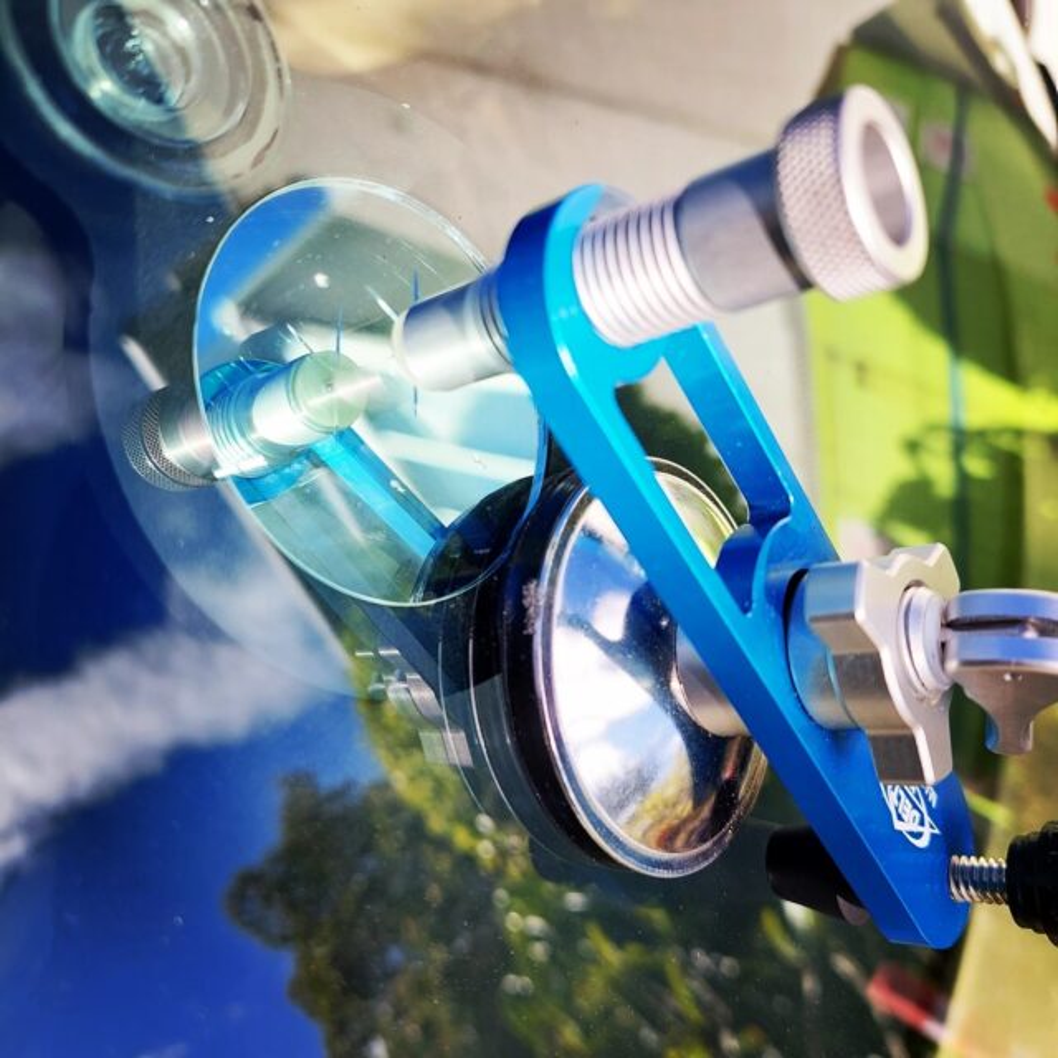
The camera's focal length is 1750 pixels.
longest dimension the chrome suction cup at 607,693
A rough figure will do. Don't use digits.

Seven centimetres

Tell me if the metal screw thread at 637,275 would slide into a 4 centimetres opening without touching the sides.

Yes

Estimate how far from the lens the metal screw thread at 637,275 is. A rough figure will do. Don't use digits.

Twenty-two centimetres

